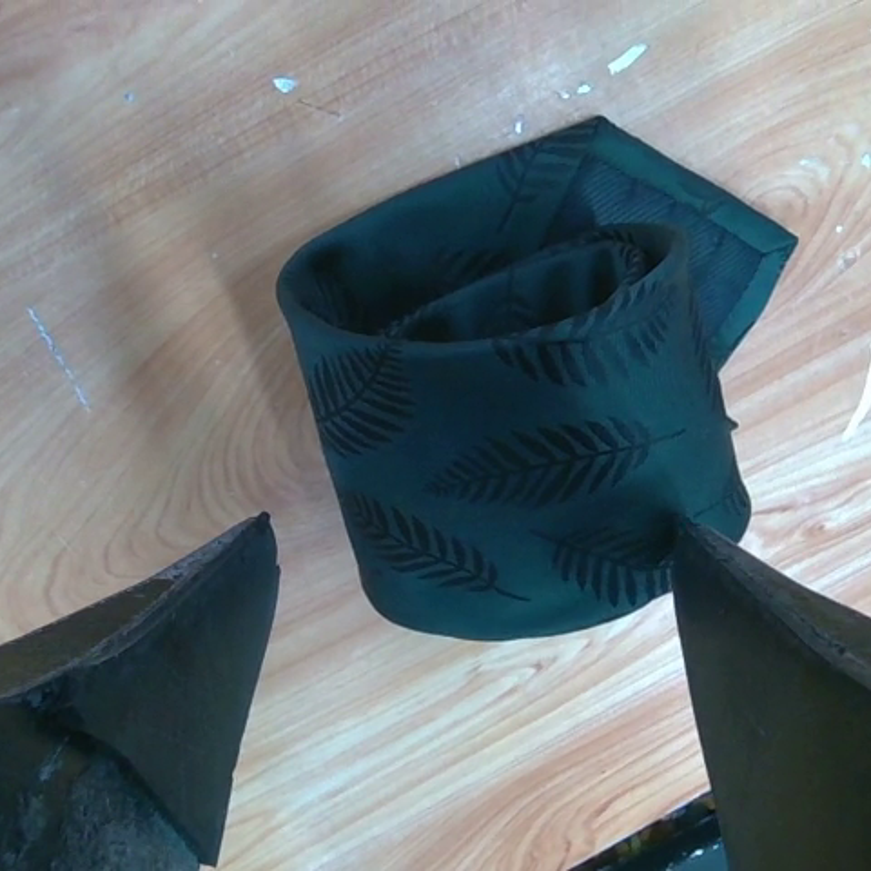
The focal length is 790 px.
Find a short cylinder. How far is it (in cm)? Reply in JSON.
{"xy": [516, 436], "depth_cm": 12.8}
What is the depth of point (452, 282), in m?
0.168
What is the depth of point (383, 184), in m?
0.161
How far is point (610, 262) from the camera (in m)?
0.150
